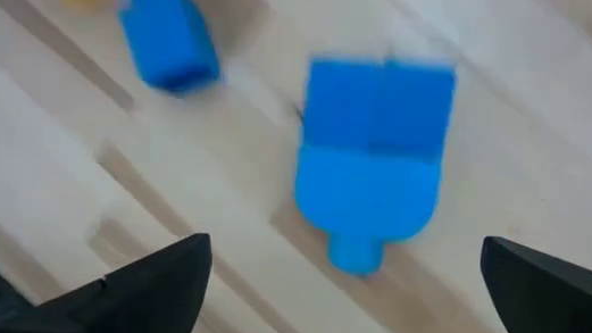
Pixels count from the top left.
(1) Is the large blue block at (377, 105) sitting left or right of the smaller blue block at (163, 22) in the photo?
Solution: Right
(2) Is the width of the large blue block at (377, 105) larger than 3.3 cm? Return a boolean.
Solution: True
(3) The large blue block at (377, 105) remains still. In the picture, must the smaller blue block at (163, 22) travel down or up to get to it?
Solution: Down
